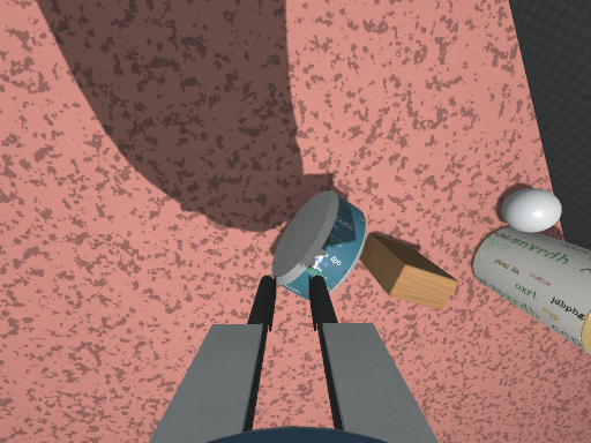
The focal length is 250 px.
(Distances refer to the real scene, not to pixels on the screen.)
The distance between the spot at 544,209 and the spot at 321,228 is 214 mm.
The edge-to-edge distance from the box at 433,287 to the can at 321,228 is 39 mm.
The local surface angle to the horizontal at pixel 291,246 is 90°.
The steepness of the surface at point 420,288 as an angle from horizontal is 0°.
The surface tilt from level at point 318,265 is 3°.
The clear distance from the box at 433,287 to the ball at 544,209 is 91 mm.
